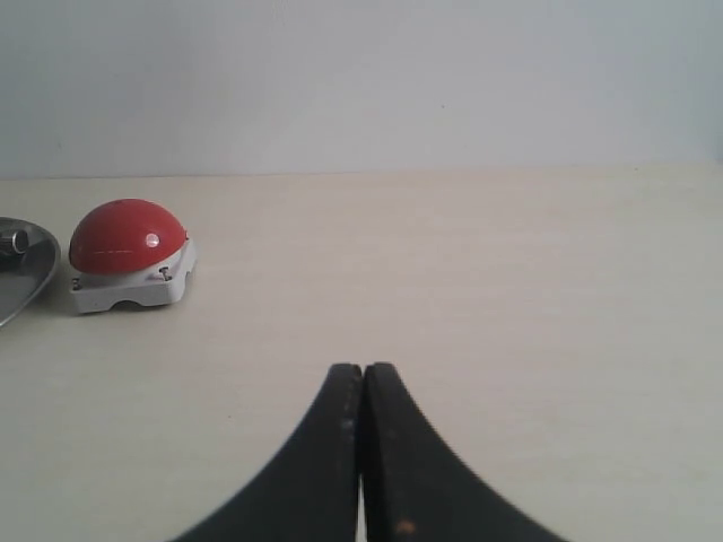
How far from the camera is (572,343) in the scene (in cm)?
42.9

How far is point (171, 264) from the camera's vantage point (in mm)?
479

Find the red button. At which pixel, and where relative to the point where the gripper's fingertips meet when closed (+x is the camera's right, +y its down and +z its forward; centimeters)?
(125,237), offset (-18.9, -4.1, 33.4)

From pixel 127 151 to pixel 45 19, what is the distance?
163mm

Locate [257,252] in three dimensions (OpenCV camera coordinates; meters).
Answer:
(-0.101, 0.003, 0.547)

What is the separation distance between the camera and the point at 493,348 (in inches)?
16.67

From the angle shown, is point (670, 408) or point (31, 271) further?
point (31, 271)

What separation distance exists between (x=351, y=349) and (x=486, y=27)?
0.414m

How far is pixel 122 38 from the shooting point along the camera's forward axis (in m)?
0.624

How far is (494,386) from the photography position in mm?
390

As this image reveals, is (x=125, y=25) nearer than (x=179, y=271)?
No

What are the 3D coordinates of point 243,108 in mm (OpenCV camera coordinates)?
(-140, -169, 673)

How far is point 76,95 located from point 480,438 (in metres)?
0.590

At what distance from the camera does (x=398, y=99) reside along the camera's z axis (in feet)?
2.207

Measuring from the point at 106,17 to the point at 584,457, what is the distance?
2.040 feet

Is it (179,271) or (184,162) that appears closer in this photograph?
(179,271)

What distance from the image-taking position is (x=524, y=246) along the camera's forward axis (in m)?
0.550

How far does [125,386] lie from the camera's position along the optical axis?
0.395 m
